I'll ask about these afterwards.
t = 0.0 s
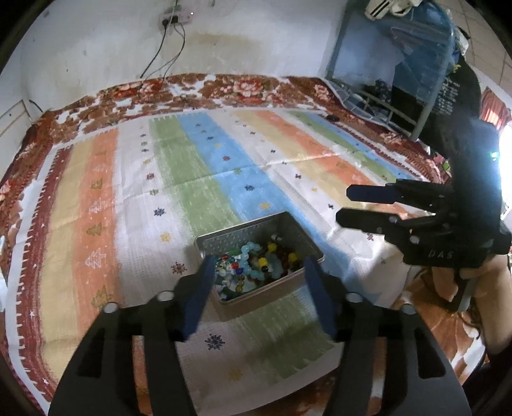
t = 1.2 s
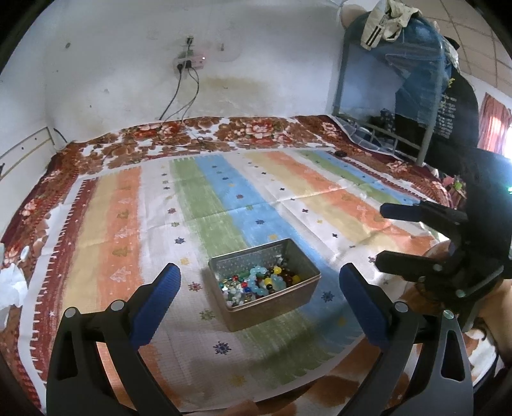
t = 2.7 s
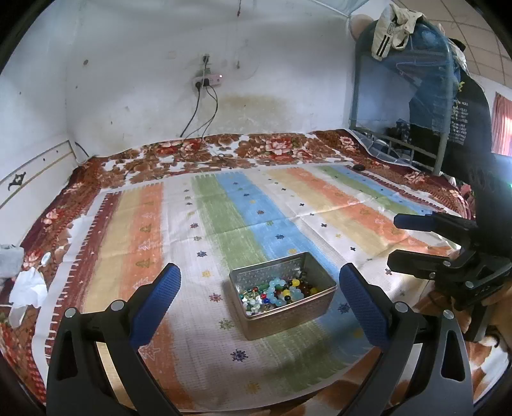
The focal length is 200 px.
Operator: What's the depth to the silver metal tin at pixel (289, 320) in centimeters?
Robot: 24.9 cm.
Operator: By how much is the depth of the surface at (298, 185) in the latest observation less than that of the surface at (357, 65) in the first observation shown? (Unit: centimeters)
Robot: 47.6 cm.
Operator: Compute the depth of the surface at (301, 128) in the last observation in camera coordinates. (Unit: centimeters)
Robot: 135.5 cm.
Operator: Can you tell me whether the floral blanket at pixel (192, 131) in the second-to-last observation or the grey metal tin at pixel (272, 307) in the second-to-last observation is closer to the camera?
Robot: The grey metal tin.
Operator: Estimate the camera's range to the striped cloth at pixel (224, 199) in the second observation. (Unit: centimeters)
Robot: 52.9 cm.
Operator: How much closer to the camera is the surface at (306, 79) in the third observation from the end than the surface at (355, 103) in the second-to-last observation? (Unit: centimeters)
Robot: 34.5 cm.
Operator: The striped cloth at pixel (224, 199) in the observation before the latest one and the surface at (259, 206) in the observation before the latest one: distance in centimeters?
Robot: 9.8 cm.
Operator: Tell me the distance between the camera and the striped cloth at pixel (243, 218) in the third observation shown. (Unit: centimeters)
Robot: 53.8 cm.
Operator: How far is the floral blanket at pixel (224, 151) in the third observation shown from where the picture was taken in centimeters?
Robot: 107.3 cm.
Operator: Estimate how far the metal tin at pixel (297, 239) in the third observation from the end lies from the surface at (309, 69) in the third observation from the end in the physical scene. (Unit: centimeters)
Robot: 148.4 cm.
